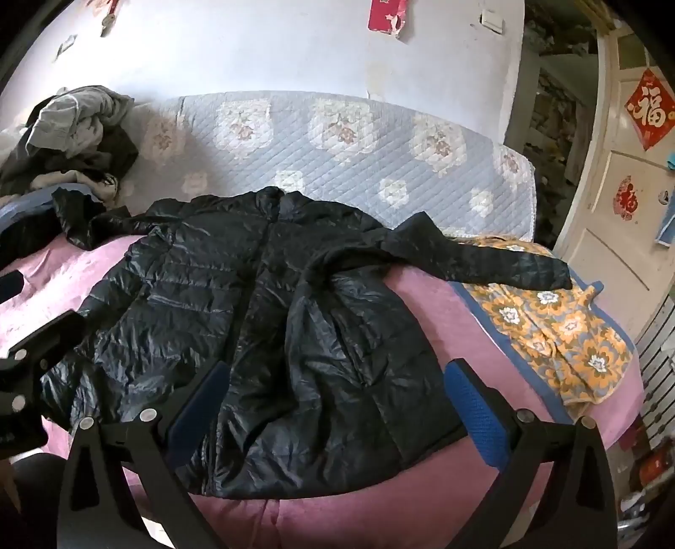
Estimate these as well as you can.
Operator: Given 15 centimeters, is the spot at pixel x=438, y=364 nearer the camera than that? Answer in JSON.
Robot: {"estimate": false}
Operator: I'm trying to tell which is farther from the camera, the spot at pixel x=147, y=199 or the spot at pixel x=211, y=468. Answer in JSON.
Robot: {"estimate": "spot at pixel x=147, y=199"}
Operator: Find which of the spot at pixel x=152, y=106 and the spot at pixel x=425, y=376 lies farther from the camera. Answer in JSON.
Robot: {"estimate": "spot at pixel x=152, y=106"}
